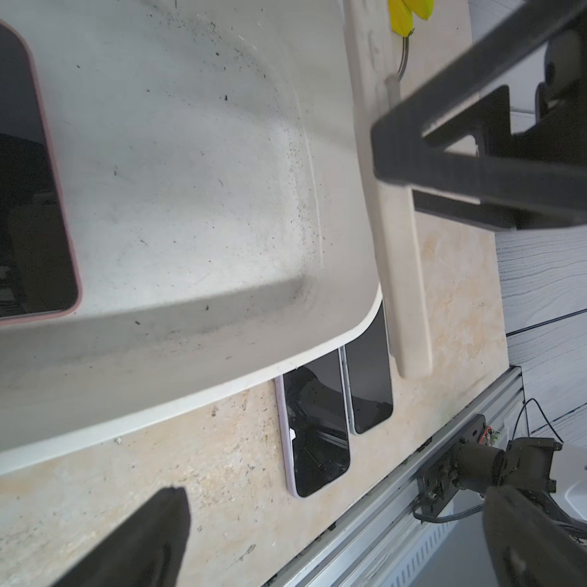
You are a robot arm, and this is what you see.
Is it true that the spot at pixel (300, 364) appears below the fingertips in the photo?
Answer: No
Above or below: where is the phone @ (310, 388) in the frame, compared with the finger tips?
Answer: Above
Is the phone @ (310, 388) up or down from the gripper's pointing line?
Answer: down
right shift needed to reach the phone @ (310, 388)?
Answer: No
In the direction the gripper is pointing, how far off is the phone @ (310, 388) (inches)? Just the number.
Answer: 7.1
